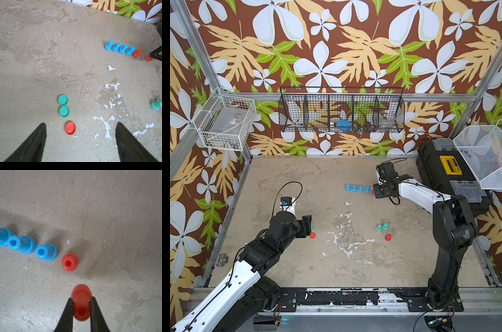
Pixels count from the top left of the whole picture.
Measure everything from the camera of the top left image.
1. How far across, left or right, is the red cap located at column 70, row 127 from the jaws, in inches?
1.1in to the left to line up with the red cap located at column 70, row 127.
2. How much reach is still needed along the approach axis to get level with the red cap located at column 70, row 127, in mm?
About 99mm, forward only.
